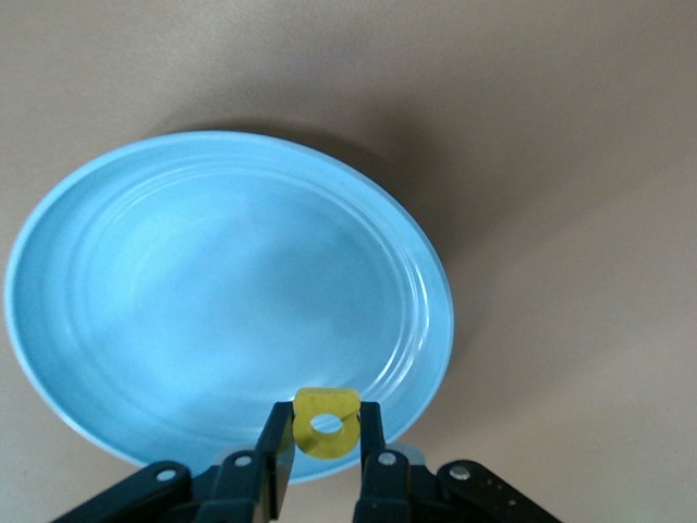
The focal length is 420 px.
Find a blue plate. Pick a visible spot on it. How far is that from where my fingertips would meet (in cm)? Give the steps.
Where the fingertips would meet: pixel (325, 425), depth ≈ 16.4 cm
Blue plate: pixel (163, 327), depth ≈ 20.9 cm
Ahead = object depth − fingertip depth = 20.9 − 16.4 = 4.5 cm
Right of the fingertips ≈ -8.3 cm
Down from the fingertips ≈ -3.2 cm
Straight-line distance = √(ahead² + right² + down²) = √(4.5² + (-8.3)² + (-3.2)²) = 10.0 cm
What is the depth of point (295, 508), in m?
0.29
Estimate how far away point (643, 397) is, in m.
0.27
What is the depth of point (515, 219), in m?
0.20
